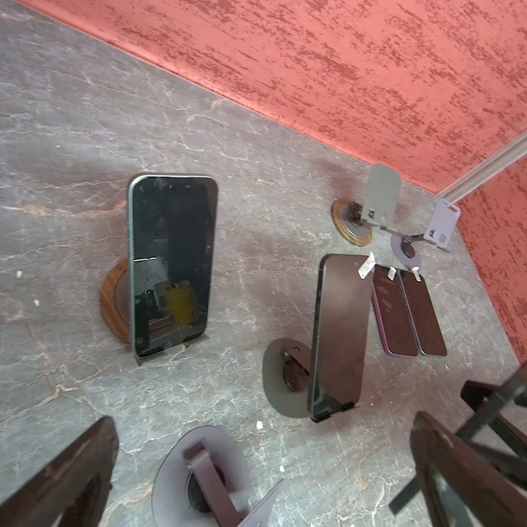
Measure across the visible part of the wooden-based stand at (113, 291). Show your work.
Actual size ≈ 6.5 cm
Opposite edges: (113, 266), (115, 336)
Apparent size = √((115 − 113)² + (336 − 266)²) = 70 px
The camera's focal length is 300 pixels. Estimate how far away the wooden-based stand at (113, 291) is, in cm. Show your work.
Distance from the camera = focal length × actual size ÷ apparent size = 300 × 6.5 ÷ 70 = 27.9 cm
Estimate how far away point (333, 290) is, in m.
0.27
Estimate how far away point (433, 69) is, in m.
0.56
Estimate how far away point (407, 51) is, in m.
0.53
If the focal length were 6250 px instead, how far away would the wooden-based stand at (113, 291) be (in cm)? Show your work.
Distance from the camera = focal length × actual size ÷ apparent size = 6250 × 6.5 ÷ 70 = 580.4 cm
